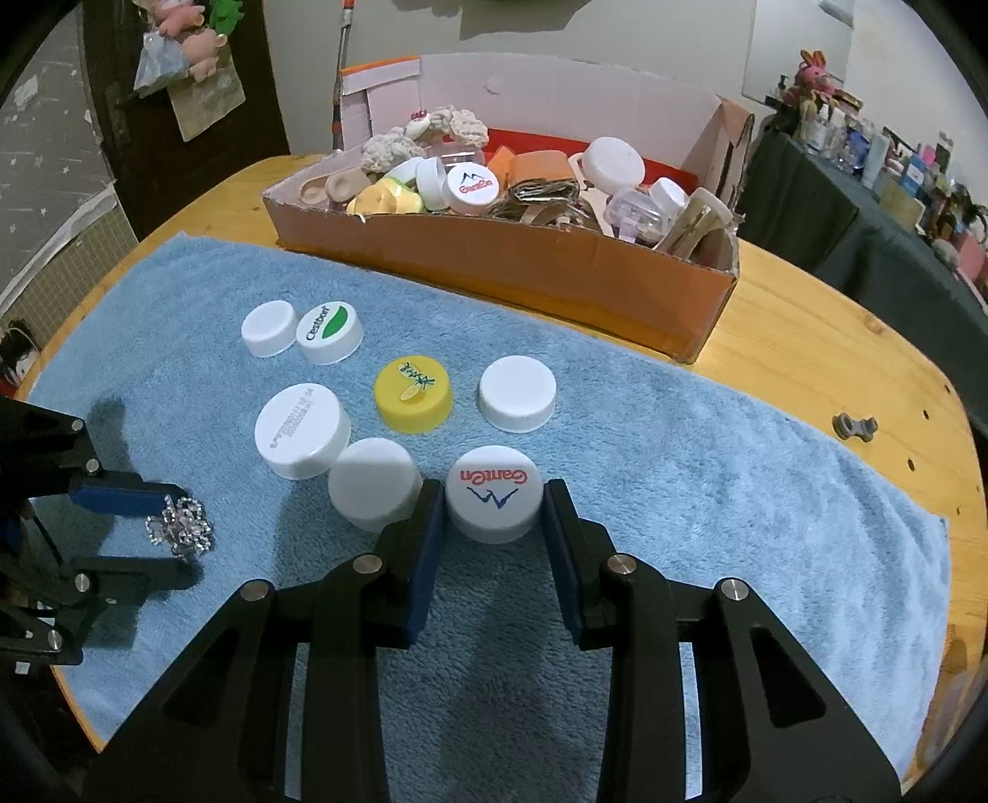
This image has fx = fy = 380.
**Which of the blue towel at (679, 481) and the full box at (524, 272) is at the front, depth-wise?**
The blue towel.

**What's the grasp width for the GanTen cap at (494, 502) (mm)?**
About 29 mm.

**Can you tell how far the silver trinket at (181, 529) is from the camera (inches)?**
About 4.0 in.

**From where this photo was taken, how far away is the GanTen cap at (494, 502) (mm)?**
About 112 mm.

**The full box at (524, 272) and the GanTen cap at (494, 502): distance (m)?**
About 0.102 m.

